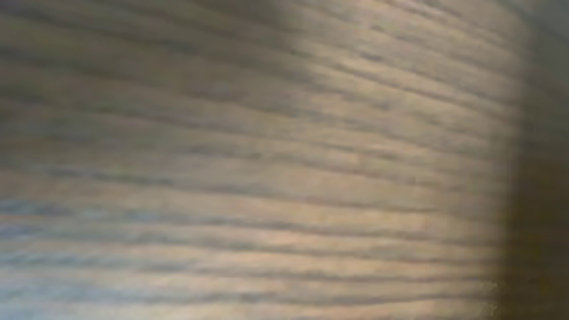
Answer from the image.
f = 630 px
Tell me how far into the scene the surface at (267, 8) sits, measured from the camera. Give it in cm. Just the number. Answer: 13.7
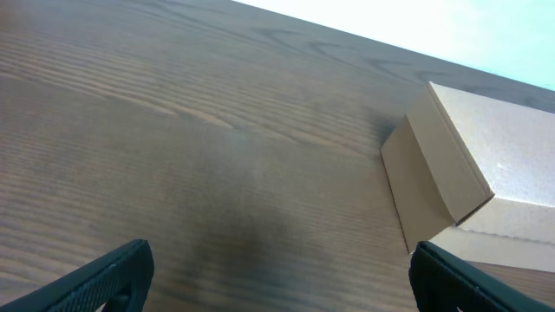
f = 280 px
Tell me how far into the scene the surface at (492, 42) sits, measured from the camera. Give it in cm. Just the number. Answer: 56.4
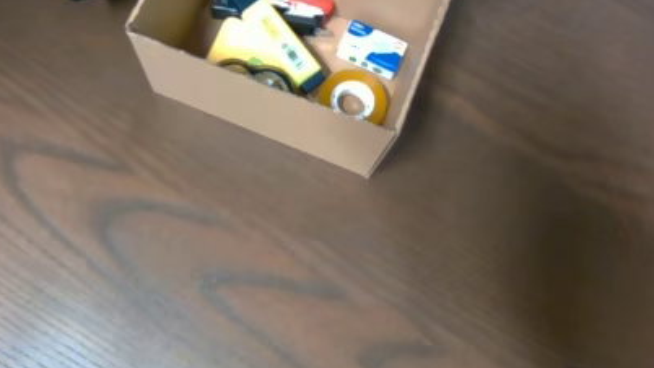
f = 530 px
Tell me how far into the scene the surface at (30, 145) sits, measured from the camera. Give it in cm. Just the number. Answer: 40.7
